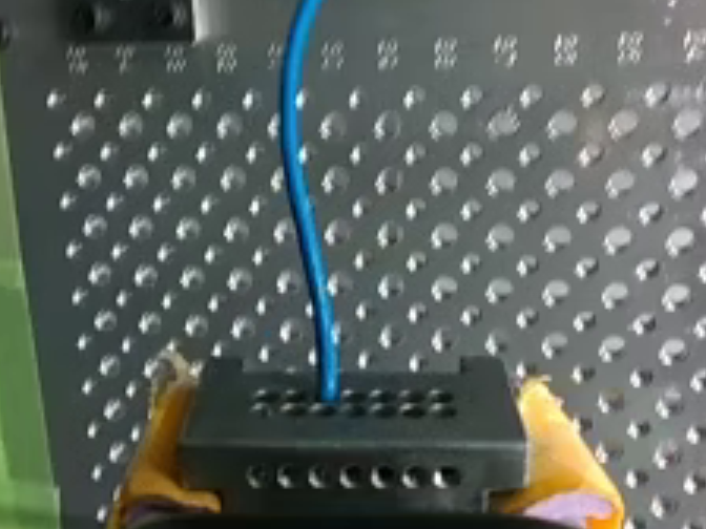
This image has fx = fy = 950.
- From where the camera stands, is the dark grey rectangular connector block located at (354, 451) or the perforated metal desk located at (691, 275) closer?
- the dark grey rectangular connector block
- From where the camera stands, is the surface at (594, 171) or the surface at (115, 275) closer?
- the surface at (594, 171)
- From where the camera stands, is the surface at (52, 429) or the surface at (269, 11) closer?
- the surface at (269, 11)
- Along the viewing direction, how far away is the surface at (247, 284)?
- 14.5 inches
